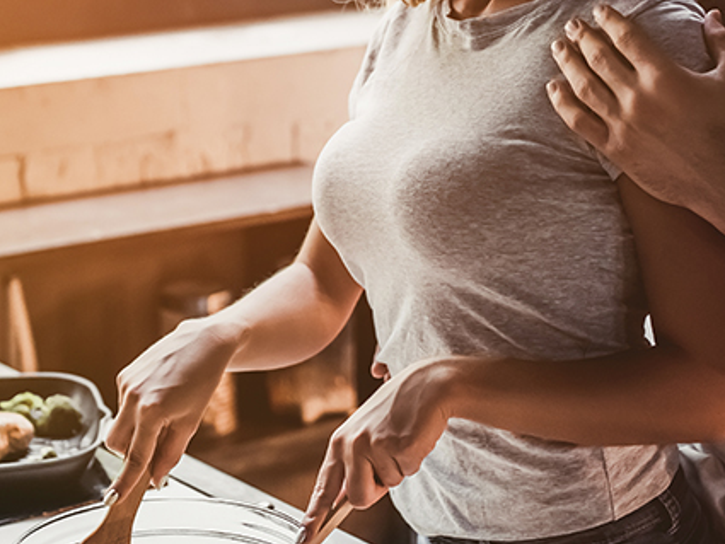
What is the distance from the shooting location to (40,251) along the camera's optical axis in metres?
3.08

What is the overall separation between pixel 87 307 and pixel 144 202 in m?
0.27

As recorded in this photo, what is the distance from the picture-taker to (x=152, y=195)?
11.6ft

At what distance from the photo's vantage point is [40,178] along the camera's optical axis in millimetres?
3465

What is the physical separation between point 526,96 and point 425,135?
0.10 m

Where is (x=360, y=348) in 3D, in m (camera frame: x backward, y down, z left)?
(-3.48, 0.15, 0.00)

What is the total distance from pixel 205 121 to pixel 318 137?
0.31 meters

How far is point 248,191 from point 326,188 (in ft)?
6.30

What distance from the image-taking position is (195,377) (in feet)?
5.06

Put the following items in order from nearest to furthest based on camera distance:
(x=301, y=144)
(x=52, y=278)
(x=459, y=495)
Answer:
(x=459, y=495) < (x=52, y=278) < (x=301, y=144)

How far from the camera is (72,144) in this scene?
11.4 feet

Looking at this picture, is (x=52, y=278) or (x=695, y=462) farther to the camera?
(x=52, y=278)

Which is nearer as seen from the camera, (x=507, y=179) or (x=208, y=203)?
(x=507, y=179)

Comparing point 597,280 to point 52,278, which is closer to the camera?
point 597,280

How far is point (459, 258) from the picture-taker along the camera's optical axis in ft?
4.93

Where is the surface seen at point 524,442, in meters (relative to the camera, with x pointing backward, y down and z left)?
(-1.54, 0.15, -0.14)

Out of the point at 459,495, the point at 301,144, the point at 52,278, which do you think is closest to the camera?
the point at 459,495

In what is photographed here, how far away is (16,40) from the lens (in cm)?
382

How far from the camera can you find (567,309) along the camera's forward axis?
4.88 ft

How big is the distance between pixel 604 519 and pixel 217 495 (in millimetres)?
453

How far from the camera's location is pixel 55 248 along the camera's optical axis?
10.2 feet

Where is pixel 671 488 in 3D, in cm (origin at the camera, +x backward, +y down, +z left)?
(-162, 20, -29)

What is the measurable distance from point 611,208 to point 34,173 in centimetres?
218
